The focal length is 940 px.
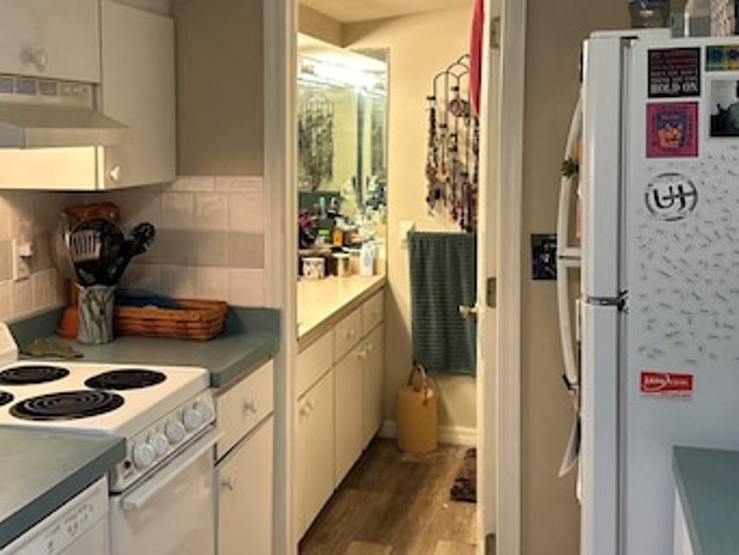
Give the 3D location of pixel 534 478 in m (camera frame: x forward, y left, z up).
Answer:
(2.86, -0.48, -0.58)

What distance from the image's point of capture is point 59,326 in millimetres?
2844

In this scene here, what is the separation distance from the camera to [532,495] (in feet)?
9.40

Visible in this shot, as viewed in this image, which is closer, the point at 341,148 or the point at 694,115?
the point at 694,115

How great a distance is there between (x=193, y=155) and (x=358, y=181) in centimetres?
203

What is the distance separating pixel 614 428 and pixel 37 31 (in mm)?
1580

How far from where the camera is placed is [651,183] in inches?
72.7

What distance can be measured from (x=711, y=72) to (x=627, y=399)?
2.16ft

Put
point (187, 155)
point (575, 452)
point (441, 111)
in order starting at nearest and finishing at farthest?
1. point (575, 452)
2. point (187, 155)
3. point (441, 111)

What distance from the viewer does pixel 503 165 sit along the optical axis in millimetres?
2729

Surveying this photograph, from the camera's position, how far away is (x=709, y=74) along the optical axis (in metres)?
1.79

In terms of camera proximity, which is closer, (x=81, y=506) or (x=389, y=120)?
(x=81, y=506)

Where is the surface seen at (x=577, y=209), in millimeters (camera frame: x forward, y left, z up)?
(2609, -566, 190)

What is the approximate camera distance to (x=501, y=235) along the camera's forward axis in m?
2.77

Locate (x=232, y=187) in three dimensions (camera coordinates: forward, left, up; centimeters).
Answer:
(291, 43, 28)

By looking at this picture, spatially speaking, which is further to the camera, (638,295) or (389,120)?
(389,120)

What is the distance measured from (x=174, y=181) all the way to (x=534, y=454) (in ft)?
4.50

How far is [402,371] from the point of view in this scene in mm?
4903

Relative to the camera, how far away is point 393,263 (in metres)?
4.80

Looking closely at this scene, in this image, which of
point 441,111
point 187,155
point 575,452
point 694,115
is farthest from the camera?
point 441,111

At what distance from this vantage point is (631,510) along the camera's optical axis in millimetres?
1969

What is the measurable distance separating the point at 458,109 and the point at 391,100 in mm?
360

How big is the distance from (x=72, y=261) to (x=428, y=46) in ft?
7.99
